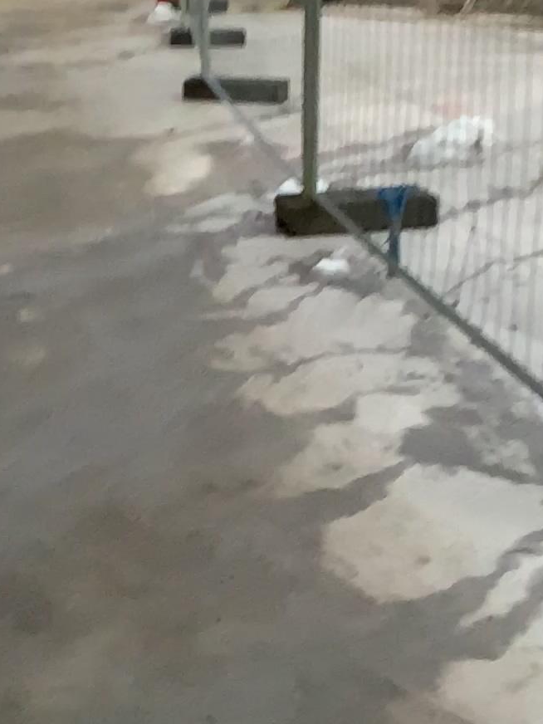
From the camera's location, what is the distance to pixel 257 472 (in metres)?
3.39

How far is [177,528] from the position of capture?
3114 millimetres

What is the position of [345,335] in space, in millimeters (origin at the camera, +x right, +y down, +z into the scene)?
(239, -86, 4270)

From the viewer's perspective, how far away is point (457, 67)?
12.8 ft

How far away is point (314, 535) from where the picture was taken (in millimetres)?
3092

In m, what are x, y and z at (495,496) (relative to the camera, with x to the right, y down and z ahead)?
(0.55, 0.33, 3.26)

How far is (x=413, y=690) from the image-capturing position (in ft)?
8.24

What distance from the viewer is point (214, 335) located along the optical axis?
429 cm

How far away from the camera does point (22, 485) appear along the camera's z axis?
3.32 metres

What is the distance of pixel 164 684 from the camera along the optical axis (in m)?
2.54

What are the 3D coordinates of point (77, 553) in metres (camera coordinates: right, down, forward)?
(-0.43, 0.42, 3.00)

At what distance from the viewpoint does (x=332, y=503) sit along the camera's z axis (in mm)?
3233
